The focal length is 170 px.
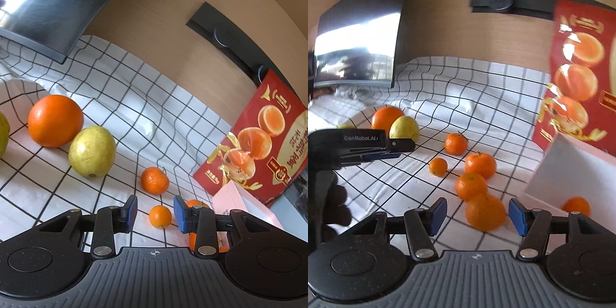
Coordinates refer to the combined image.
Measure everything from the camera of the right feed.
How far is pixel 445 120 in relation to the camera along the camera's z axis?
0.44m

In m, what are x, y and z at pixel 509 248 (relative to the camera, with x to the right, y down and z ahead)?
(0.056, 0.114, 0.187)

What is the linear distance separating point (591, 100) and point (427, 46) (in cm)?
47.7

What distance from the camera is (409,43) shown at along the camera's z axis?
493 mm

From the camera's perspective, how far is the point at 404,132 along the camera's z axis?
321 mm

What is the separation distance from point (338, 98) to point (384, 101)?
197mm

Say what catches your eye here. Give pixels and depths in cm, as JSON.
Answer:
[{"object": "blurred mandarin", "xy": [486, 211], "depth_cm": 19.0}, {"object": "small kumquat-sized orange fruit", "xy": [438, 166], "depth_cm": 27.9}, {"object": "checked cloth", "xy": [437, 99], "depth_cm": 47.3}]

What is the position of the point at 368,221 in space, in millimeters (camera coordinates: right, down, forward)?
(-48, 34, 77)

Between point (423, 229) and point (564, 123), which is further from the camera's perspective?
point (564, 123)

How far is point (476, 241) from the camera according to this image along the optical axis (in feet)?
0.64

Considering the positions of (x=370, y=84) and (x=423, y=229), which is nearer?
(x=423, y=229)

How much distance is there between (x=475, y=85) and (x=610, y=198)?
1.375ft

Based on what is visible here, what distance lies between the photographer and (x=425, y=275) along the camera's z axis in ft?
0.15

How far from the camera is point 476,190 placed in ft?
0.75

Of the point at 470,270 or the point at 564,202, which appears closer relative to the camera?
the point at 470,270

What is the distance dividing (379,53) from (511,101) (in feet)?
1.29

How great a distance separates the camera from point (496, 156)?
1.129 feet

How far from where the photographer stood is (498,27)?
0.36m
